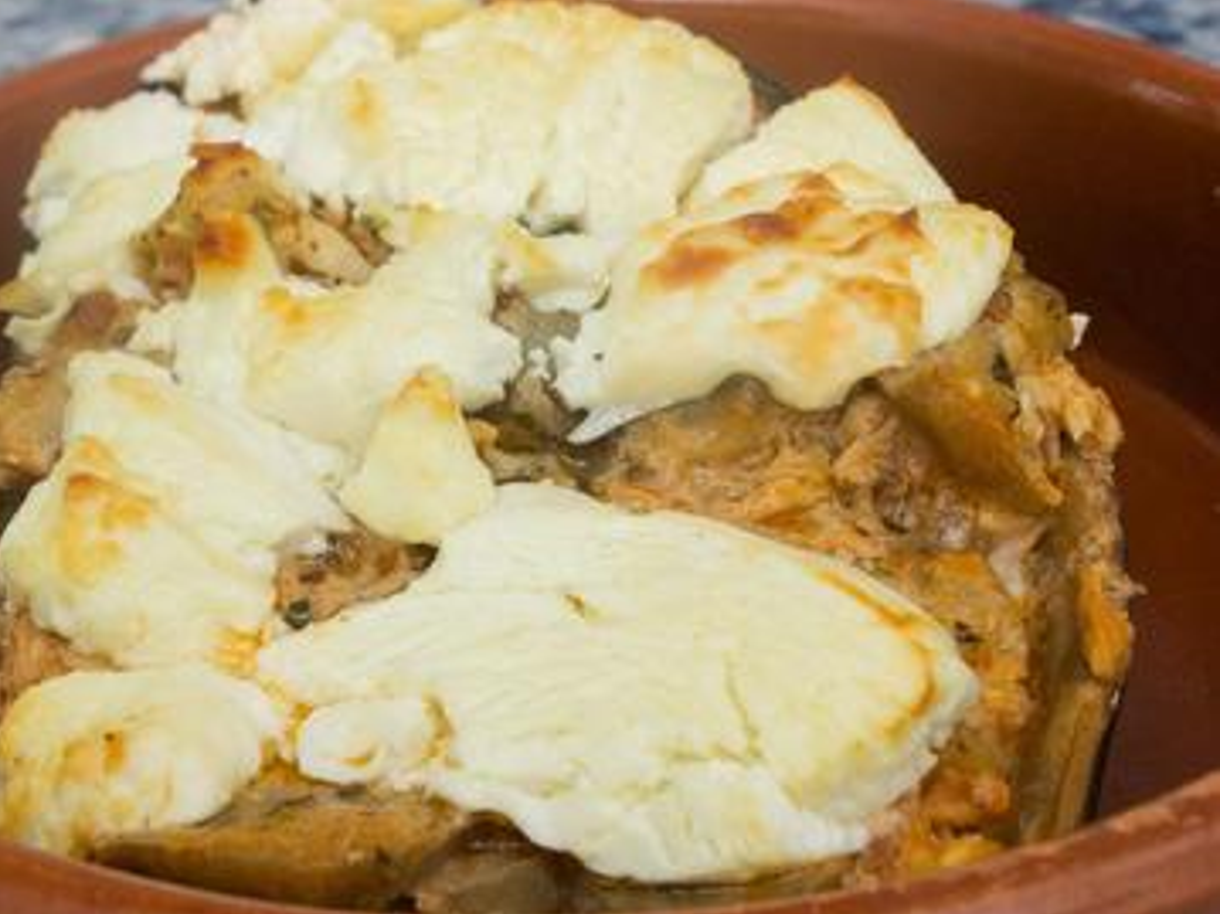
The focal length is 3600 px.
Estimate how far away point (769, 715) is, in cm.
30.5
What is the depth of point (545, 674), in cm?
31.2
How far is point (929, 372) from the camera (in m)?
0.34
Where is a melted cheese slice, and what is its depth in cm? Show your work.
Location: (633, 691)
Edges: (259, 664), (960, 711)
Apparent span = sqrt((960 - 259)**2 + (711 - 664)**2) = 703 px
Physical span ~ 6.1 cm
Depth = focal length * physical span / apparent span = 3600 * 6.1 / 703 = 31.2 cm
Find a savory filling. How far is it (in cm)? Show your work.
Location: (528, 473)
Edges: (8, 372), (1129, 586)
Apparent span = sqrt((1129 - 8)**2 + (586 - 372)**2) = 1141 px
Physical span ~ 10.7 cm
Depth = focal length * physical span / apparent span = 3600 * 10.7 / 1141 = 33.8 cm
